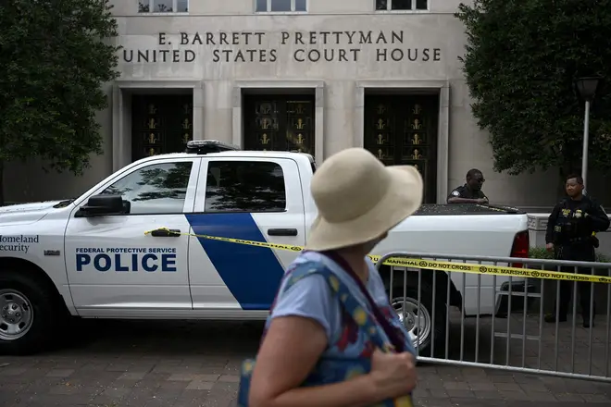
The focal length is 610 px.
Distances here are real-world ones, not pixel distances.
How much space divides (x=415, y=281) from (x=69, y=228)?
3372mm

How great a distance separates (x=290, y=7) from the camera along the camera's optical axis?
604 inches

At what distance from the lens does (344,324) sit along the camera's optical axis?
156cm

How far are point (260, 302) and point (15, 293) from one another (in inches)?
97.9

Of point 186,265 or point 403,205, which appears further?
point 186,265

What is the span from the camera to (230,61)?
49.7 feet

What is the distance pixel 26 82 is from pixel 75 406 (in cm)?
920

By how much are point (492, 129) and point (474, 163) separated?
4.79 ft

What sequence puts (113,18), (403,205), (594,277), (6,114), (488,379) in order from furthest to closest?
1. (113,18)
2. (6,114)
3. (488,379)
4. (594,277)
5. (403,205)

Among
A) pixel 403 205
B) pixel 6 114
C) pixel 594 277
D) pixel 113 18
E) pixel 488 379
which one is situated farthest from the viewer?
pixel 113 18

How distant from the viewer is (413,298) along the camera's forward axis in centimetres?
569

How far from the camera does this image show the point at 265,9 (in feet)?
50.4

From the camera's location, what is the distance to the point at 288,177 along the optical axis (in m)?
6.04

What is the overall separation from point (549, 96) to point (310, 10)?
615 centimetres

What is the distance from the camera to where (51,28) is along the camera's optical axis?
515 inches

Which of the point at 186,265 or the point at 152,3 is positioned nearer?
the point at 186,265

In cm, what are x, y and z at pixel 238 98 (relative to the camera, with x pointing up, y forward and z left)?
(260, 1503, 166)

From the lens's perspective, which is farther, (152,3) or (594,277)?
(152,3)

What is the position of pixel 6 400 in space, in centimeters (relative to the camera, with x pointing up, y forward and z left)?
(-159, 487, 240)

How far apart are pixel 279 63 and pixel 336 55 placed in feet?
4.71

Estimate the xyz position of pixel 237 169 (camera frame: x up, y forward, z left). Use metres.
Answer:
(0.34, 6.11, 0.69)

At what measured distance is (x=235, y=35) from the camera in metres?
15.1

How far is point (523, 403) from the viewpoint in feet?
16.2
